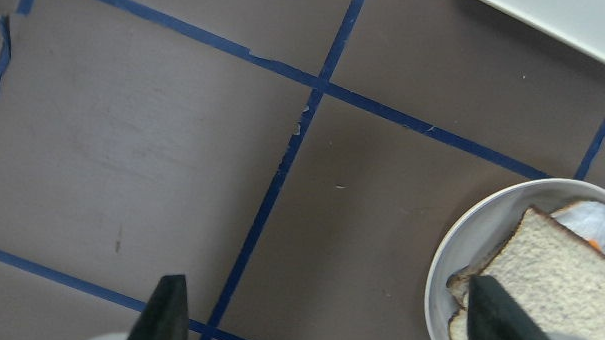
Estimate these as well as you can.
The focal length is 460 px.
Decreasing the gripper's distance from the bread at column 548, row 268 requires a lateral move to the right.
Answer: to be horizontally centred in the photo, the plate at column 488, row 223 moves left.
